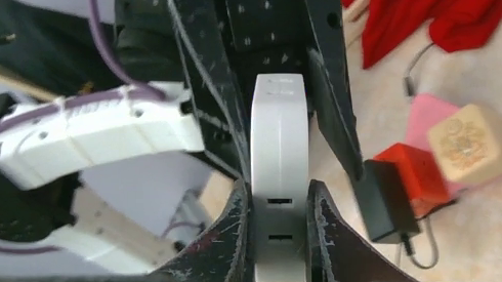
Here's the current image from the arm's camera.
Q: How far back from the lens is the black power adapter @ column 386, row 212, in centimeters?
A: Approx. 38.2 centimetres.
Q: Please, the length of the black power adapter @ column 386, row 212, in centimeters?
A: Approx. 7.7 centimetres.
